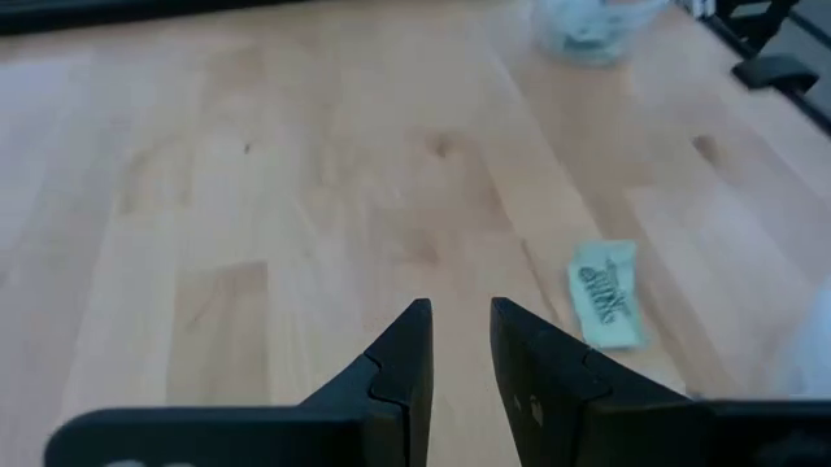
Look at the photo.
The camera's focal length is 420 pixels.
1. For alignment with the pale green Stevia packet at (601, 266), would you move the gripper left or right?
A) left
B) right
B) right
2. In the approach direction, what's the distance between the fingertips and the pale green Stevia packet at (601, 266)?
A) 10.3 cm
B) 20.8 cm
A) 10.3 cm
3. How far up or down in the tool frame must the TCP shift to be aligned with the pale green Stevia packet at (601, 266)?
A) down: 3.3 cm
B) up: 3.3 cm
A) down: 3.3 cm
